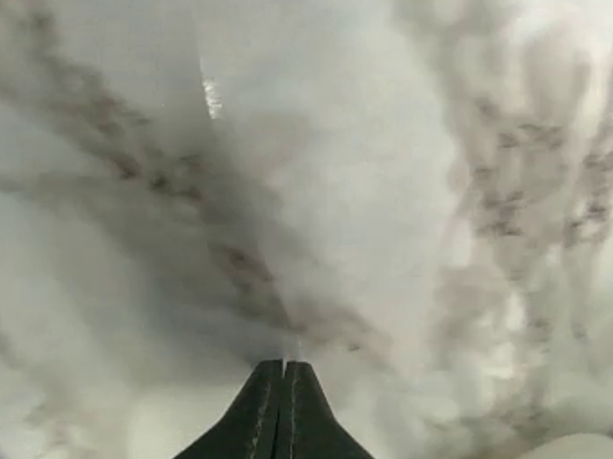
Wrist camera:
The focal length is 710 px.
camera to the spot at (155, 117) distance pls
Its depth is about 4.4 in.
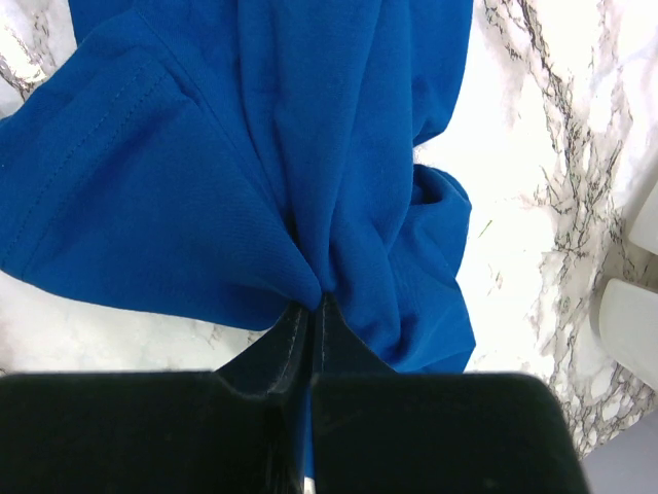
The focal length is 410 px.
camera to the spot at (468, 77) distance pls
Its depth is about 8.0 in.
